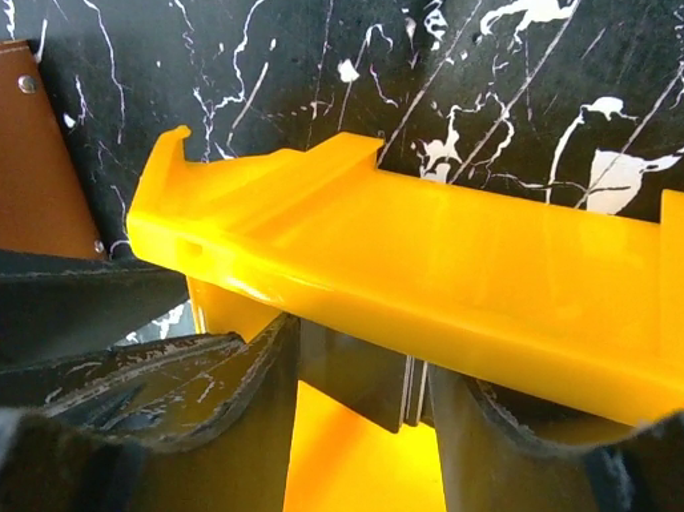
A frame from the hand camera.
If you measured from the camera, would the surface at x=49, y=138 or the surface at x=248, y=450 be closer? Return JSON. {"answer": "surface at x=248, y=450"}
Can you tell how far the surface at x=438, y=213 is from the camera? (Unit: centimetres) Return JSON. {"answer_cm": 12.5}
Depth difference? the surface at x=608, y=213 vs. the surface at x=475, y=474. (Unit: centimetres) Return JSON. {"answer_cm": 5.0}
